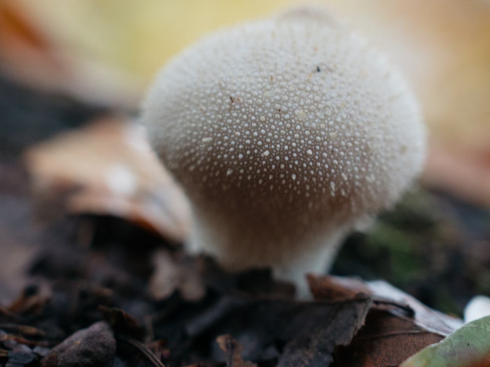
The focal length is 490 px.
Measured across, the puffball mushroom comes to 4.0 cm.
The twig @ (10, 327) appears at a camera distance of 7.0 cm.
